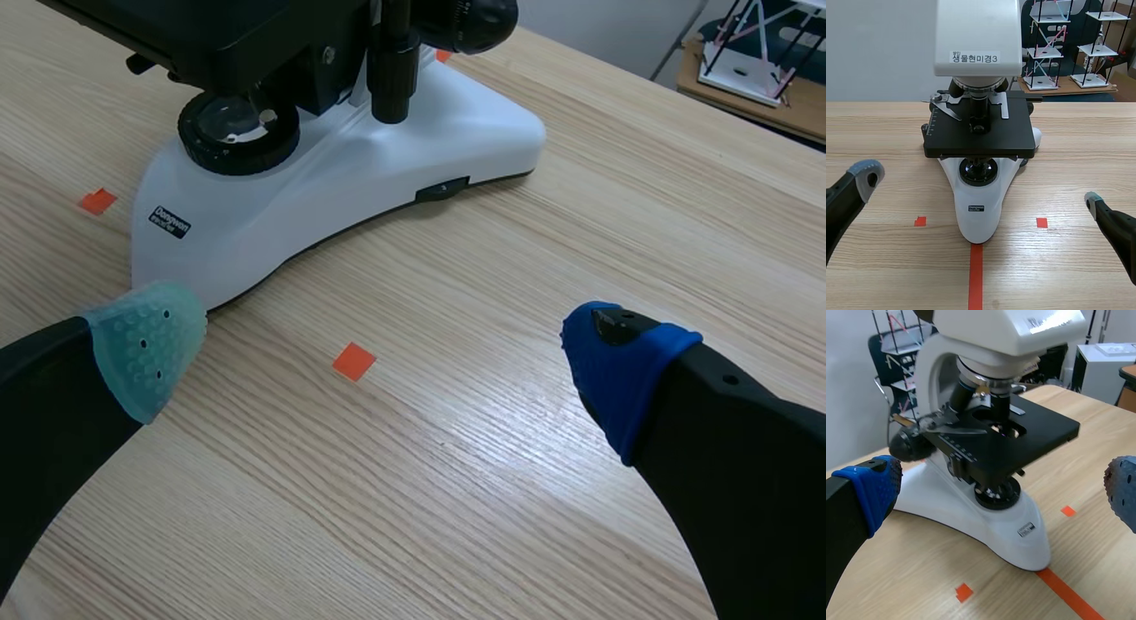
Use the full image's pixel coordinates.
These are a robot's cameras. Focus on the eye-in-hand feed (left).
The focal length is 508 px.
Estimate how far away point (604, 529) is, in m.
0.266
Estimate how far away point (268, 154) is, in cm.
26.9
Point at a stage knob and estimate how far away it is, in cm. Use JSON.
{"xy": [394, 72], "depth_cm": 25.4}
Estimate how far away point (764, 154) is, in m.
0.432
